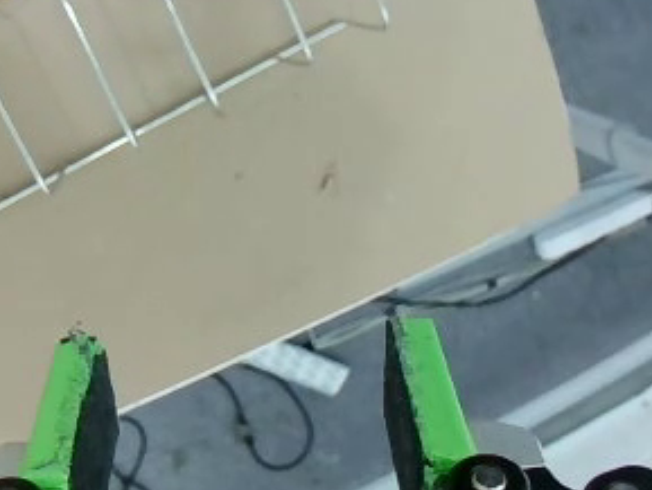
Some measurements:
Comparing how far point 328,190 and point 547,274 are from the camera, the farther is point 547,274.
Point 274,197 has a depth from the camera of 42.5 cm.
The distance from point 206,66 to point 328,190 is 9.2 cm.
